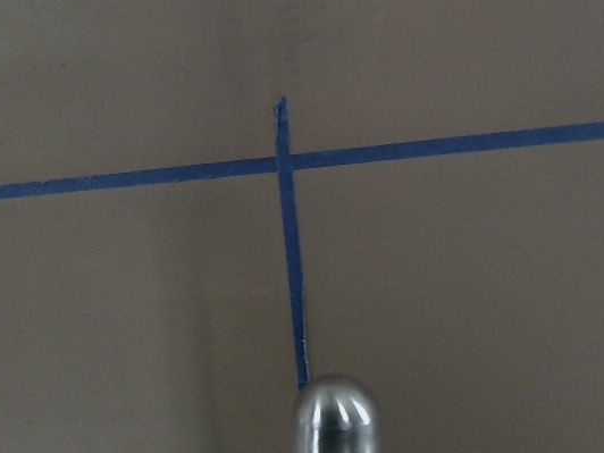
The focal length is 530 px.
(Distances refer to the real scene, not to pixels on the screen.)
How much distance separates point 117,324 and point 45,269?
63mm

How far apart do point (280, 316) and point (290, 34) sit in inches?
6.89

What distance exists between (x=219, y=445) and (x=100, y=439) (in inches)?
3.26

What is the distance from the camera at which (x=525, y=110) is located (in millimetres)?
306

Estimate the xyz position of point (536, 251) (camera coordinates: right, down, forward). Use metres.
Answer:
(0.135, 0.014, 0.304)

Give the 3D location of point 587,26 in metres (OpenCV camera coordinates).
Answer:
(0.162, -0.113, 0.301)

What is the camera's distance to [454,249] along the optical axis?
0.31m

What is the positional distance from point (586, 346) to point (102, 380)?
11.80 inches

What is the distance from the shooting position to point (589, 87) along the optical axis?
0.986ft

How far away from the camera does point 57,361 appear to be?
13.93 inches

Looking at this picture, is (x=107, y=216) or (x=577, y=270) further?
(x=107, y=216)

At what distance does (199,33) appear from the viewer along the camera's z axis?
1.117 ft

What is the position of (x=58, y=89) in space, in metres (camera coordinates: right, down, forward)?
(-0.164, -0.092, 0.357)

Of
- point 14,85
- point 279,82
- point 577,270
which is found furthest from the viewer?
point 14,85

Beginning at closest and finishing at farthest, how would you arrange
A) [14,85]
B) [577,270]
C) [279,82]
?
[577,270] < [279,82] < [14,85]

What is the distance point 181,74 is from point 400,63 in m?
0.14

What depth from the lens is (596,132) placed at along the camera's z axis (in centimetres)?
30.0

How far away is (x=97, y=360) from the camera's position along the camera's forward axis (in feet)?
1.15

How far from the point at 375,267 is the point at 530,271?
8.9cm

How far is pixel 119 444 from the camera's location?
0.34 m

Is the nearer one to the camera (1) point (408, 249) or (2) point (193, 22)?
(1) point (408, 249)

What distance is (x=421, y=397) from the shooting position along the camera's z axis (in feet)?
1.03
